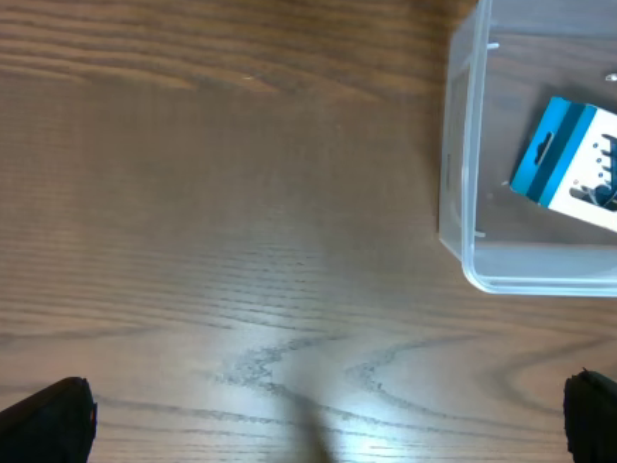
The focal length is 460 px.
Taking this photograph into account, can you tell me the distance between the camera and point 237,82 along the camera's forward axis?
0.340 metres

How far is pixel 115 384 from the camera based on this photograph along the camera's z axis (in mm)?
372

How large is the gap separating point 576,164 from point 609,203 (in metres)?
0.040

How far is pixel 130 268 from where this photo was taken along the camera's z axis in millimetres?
359

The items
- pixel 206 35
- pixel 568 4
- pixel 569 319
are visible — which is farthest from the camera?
pixel 569 319

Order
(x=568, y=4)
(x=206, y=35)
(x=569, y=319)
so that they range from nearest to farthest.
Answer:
(x=568, y=4) < (x=206, y=35) < (x=569, y=319)

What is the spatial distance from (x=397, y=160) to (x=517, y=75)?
112mm

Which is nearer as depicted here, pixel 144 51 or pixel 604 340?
pixel 144 51

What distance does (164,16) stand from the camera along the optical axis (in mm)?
334

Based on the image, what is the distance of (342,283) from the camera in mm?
360

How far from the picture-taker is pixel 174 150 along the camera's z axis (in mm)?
347

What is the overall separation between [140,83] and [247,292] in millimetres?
172

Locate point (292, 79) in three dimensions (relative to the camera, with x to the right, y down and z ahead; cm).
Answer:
(-1.1, -11.2, 34.0)

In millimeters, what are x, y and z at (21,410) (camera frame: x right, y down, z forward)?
(-47, 29, 79)

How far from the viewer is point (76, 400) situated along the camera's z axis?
91 millimetres

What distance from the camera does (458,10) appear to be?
333 mm

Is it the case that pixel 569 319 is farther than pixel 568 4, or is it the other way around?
pixel 569 319

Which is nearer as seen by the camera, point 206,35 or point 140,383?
point 206,35

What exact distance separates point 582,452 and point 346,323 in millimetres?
282

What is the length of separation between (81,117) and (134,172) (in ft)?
0.175

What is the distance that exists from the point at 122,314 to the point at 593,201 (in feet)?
1.191

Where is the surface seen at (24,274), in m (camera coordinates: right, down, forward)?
(-0.212, 0.033, 0.360)

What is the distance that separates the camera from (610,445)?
7.7cm
